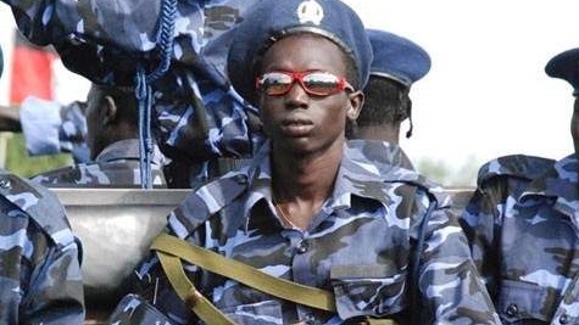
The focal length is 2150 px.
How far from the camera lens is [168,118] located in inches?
293

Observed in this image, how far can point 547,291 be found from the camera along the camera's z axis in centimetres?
657

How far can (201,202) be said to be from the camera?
627 cm

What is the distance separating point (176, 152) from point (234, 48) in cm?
118

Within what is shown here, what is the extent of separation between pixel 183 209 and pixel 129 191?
0.97 feet

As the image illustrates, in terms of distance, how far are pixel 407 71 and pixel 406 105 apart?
0.15 m

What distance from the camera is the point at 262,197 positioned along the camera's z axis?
245 inches

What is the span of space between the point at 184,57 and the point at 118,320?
140cm

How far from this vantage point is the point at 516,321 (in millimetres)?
6564

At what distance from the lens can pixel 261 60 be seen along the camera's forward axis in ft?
20.8

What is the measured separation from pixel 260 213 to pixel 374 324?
49cm

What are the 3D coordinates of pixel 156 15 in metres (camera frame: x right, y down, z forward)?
(-0.44, -0.49, 7.16)

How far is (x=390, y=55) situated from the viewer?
26.6 ft

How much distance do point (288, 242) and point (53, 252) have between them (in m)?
0.69

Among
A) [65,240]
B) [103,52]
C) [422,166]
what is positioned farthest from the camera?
[422,166]

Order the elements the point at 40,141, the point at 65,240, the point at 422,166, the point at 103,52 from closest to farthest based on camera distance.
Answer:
the point at 65,240
the point at 103,52
the point at 40,141
the point at 422,166

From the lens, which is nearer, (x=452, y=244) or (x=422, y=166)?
(x=452, y=244)

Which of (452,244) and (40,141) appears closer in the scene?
(452,244)

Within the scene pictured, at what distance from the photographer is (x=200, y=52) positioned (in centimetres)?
731

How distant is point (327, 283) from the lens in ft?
20.0

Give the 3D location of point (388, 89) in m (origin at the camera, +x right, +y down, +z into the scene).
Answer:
(0.37, -0.27, 8.03)

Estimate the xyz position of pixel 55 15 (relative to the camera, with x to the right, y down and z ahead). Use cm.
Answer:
(-77, -48, 707)
